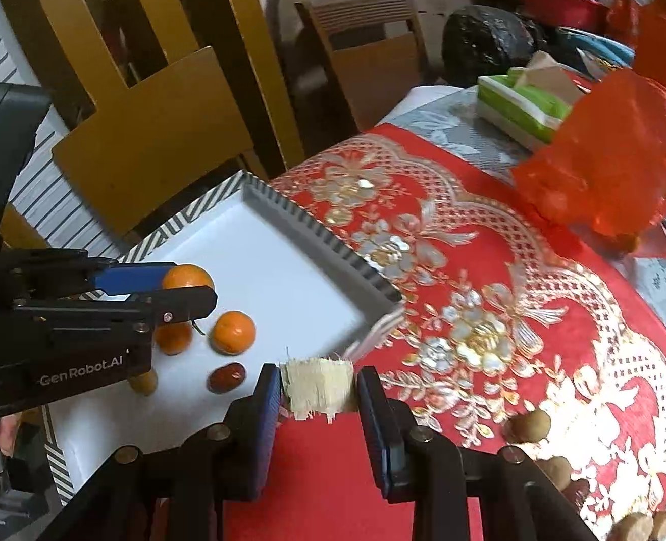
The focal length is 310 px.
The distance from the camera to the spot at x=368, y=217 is 28.9 centimetres.
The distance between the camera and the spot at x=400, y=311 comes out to 19.5 centimetres.
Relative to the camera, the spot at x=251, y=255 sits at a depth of 28.0 centimetres.
